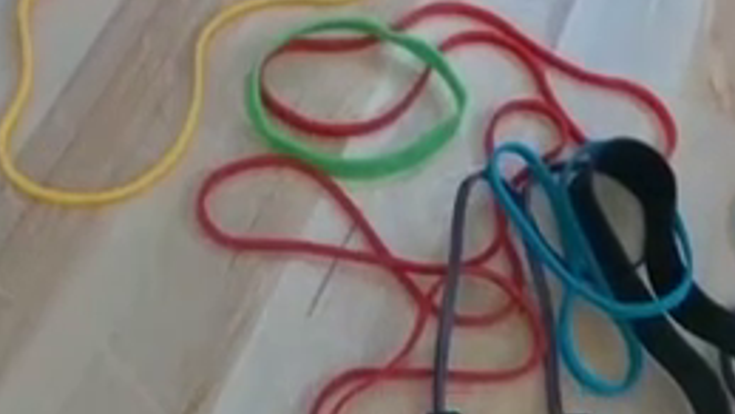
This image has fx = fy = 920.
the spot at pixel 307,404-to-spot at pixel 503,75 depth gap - 6.9 cm
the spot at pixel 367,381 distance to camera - 22.6 cm
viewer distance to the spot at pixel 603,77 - 29.6 cm
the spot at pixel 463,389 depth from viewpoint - 22.9 cm
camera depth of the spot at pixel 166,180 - 24.8 cm
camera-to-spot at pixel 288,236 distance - 24.5 cm
